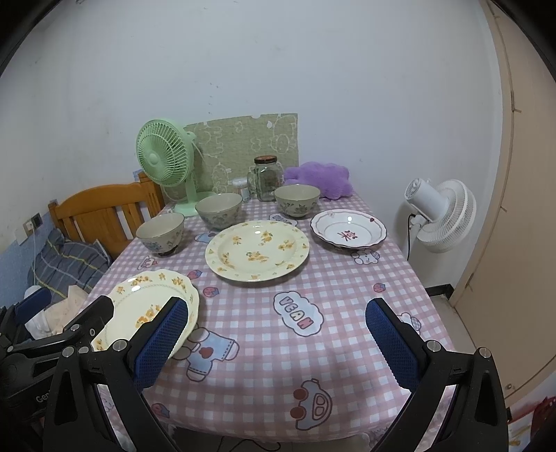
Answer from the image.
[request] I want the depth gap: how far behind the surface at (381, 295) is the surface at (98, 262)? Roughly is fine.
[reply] 47 cm
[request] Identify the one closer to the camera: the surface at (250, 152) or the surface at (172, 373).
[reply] the surface at (172, 373)
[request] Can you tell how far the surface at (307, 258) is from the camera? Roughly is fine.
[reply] 43 cm
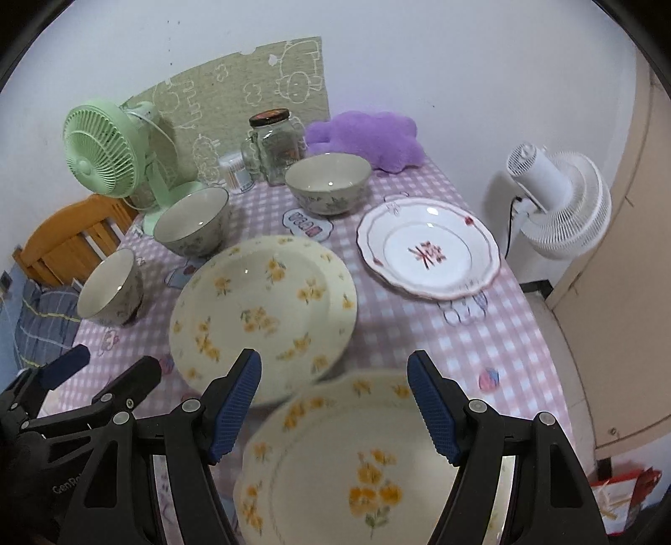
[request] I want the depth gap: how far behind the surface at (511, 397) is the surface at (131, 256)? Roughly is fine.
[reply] 9 cm
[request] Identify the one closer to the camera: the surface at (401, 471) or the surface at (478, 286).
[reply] the surface at (401, 471)
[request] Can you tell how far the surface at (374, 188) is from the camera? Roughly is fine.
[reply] 42 cm
